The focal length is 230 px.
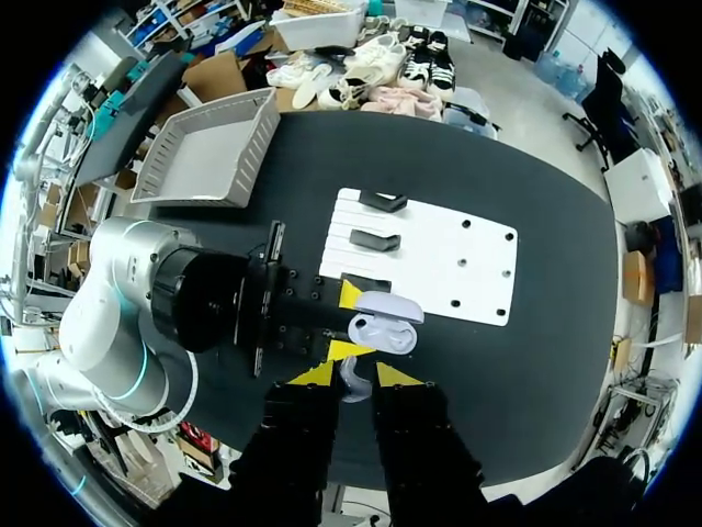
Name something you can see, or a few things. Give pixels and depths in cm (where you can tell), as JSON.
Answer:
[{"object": "open case", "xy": [385, 327], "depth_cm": 16.0}, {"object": "earbud", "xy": [353, 380]}]

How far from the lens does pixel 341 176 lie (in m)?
0.354

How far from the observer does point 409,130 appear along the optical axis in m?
0.354

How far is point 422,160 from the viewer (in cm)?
34.5

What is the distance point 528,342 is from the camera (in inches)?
11.79

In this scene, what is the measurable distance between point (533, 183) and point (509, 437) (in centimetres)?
48.8

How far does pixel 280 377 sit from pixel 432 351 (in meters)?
0.240

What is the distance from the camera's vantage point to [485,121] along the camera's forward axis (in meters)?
0.871

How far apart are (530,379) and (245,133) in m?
0.738

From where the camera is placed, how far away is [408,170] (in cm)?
34.5

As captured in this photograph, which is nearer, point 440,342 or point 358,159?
point 440,342

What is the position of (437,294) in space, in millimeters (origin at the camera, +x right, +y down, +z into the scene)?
(116, 27, 315)

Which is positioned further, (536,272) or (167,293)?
(536,272)

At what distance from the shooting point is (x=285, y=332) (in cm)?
17.4

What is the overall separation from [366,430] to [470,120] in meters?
1.323

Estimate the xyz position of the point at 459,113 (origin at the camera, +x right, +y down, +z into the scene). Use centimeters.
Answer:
(54.3, -85.5, 91.2)

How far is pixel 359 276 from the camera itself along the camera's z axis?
30.8 centimetres
